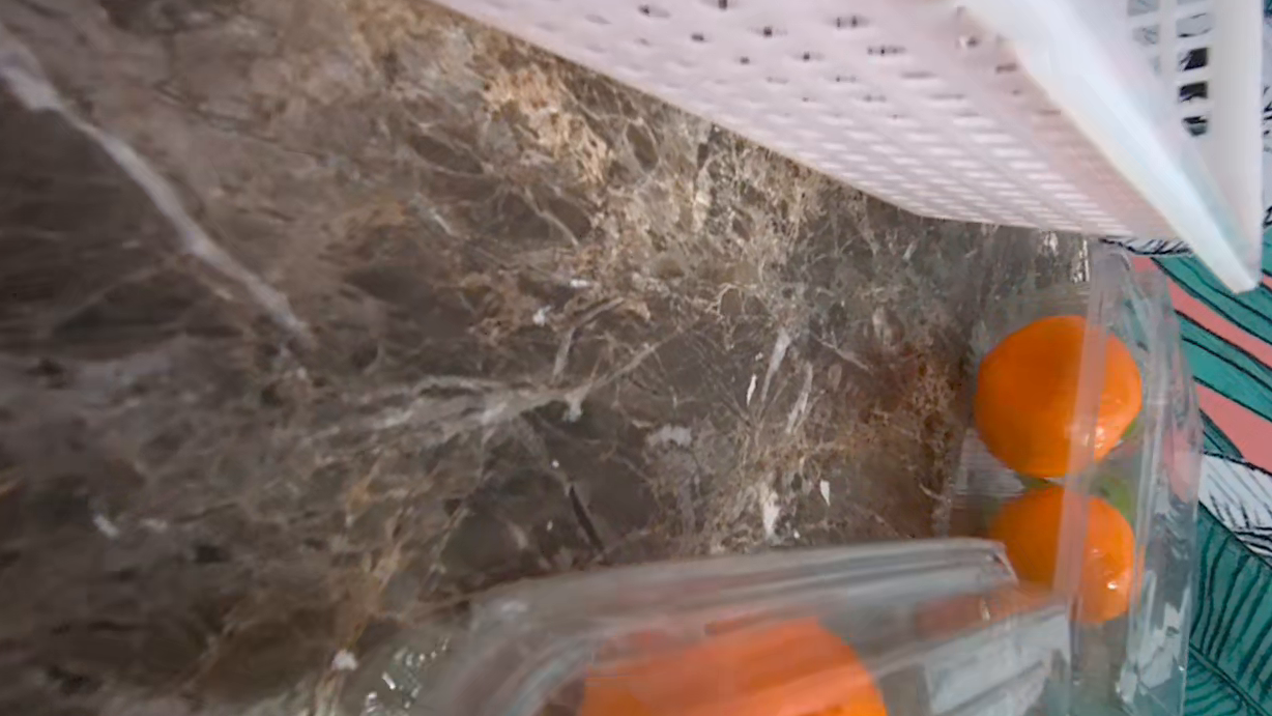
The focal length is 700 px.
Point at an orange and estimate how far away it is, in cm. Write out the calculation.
Location: (1031, 419)
Edge pixels: (1020, 328), (1080, 440)
Apparent size = sqrt((1080 - 1020)**2 + (440 - 328)**2) = 127 px
True size ~ 5.0 cm
Distance = focal length * true size / apparent size = 700 * 5.0 / 127 = 27.6 cm
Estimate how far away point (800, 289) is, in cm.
21.7
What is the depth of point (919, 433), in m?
0.278
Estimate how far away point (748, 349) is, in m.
0.198
